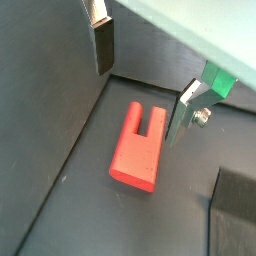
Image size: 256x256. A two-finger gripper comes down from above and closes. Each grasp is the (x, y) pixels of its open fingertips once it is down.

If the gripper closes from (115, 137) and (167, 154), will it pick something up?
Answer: Yes

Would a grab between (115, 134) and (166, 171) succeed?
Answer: Yes

